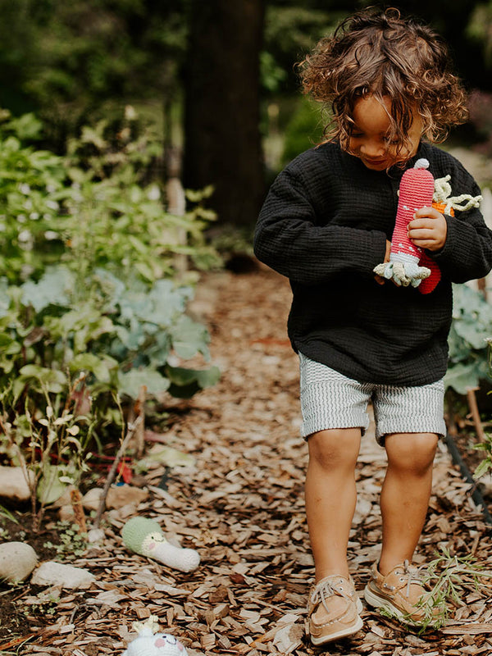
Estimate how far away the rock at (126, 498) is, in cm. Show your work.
Edge pixels: (106, 499), (148, 494)
Real size ≈ 14.4 cm
Size in the image = √((148 - 106)² + (499 - 494)²) = 42 px
Focal length ≈ 790 px
Distance = focal length × real size / size in the image = 790 × 14.4 / 42 = 270.9 cm
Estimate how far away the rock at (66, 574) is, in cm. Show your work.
Edge pixels: (33, 573), (95, 580)
Real size ≈ 17.4 cm
Size in the image = √((95 - 33)² + (580 - 573)²) = 62 px
Distance = focal length × real size / size in the image = 790 × 17.4 / 62 = 221.7 cm
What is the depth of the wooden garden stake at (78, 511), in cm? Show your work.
Edge pixels: (74, 488), (82, 533)
Real size ≈ 13.9 cm
Size in the image = √((82 - 74)² + (533 - 488)²) = 46 px
Distance = focal length × real size / size in the image = 790 × 13.9 / 46 = 238.7 cm
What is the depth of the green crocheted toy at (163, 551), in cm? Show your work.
Edge pixels: (123, 526), (199, 563)
Real size ≈ 25.1 cm
Size in the image = √((199 - 123)² + (563 - 526)²) = 85 px
Distance = focal length × real size / size in the image = 790 × 25.1 / 85 = 233.3 cm
